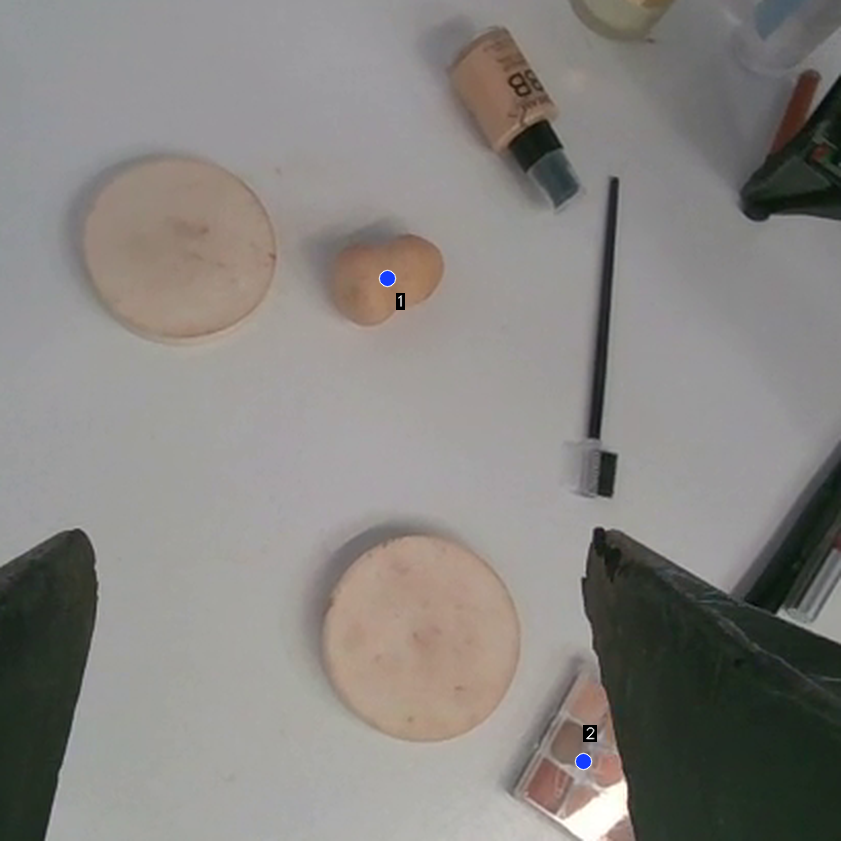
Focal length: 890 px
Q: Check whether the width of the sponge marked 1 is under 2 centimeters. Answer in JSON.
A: {"result": false}
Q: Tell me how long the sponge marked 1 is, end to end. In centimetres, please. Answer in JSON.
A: {"result_cm": 5.4}
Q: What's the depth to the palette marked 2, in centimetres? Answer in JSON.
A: {"result_cm": 39.8}
